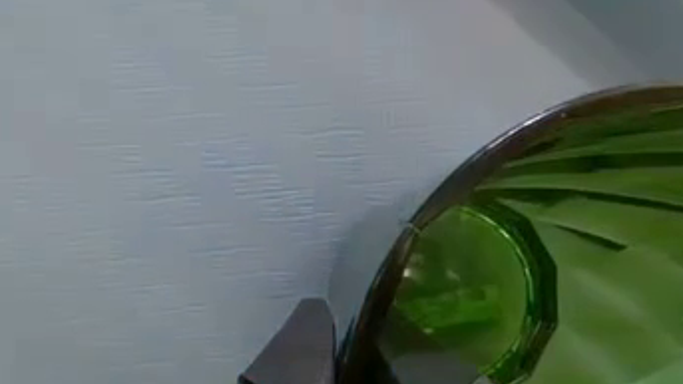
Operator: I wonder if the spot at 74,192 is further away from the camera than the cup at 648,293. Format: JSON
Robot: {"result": true}
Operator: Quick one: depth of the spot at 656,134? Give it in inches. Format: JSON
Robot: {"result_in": 4.7}
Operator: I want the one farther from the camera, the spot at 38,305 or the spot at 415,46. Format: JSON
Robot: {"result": "spot at 415,46"}
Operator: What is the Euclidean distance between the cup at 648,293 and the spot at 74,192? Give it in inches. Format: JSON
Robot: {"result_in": 5.9}
